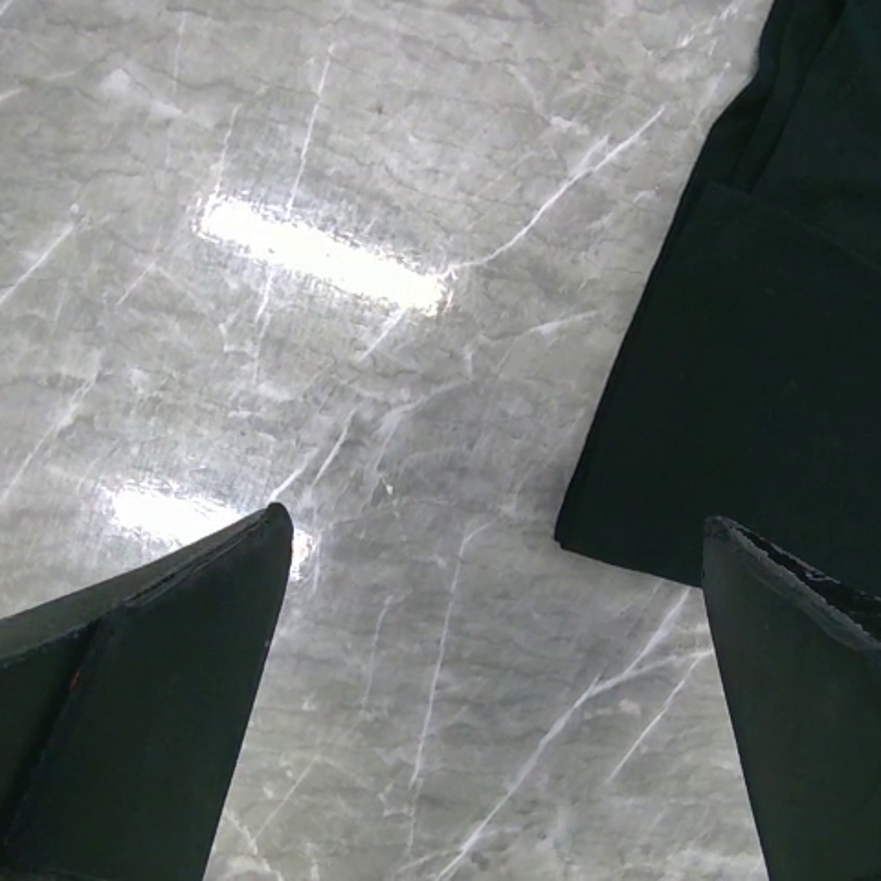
camera depth of the black cloth at (x=861, y=371):
265 millimetres
the black cloth at (x=861, y=371) sideways correction:
right by 130 millimetres
